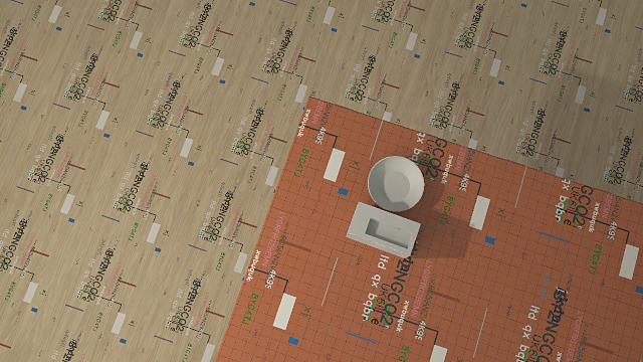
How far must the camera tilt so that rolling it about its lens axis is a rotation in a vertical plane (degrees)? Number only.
79

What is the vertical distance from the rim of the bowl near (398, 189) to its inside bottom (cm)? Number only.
2.3

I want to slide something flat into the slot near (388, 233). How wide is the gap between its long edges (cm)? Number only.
3.1

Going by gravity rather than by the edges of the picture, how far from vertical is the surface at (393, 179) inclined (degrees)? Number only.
90

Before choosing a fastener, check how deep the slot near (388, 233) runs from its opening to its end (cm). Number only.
1.4

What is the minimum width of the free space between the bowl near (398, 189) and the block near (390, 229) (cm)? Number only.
1.0

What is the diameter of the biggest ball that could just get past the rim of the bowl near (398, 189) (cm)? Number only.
10.5

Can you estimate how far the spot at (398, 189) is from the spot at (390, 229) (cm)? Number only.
10.2

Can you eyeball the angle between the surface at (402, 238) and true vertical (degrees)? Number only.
90

